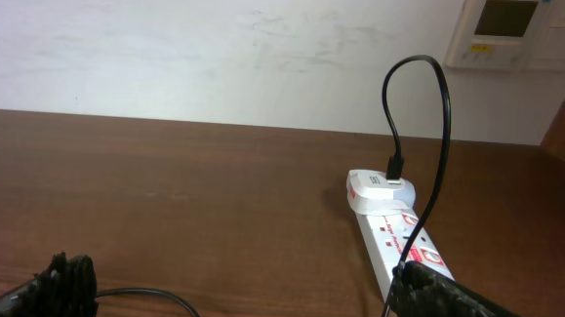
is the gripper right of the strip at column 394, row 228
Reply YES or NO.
NO.
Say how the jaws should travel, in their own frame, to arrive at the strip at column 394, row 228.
Right: 15.5 centimeters, down: 13.9 centimeters and forward: 20.7 centimeters.
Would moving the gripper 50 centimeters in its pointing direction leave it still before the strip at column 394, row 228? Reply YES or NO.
NO.
